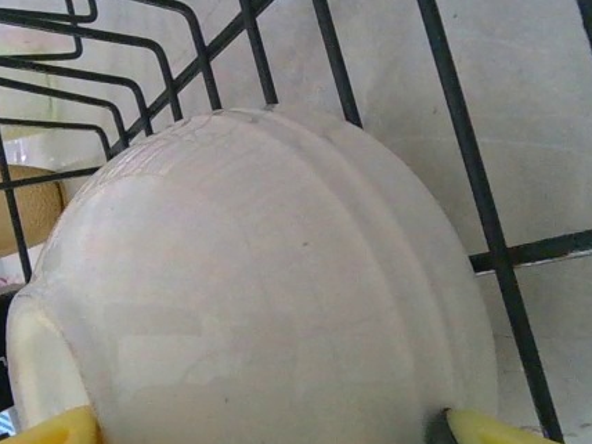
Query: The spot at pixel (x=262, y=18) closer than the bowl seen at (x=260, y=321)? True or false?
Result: False.
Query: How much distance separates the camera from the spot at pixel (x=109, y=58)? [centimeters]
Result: Approximately 28.4 cm.
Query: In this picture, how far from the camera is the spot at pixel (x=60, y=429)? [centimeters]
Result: Approximately 8.1 cm.
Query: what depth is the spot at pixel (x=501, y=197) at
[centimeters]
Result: Approximately 12.4 cm.
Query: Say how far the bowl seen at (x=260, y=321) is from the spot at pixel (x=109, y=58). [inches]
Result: Approximately 9.5 in.
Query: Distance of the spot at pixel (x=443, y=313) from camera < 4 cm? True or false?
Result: False.
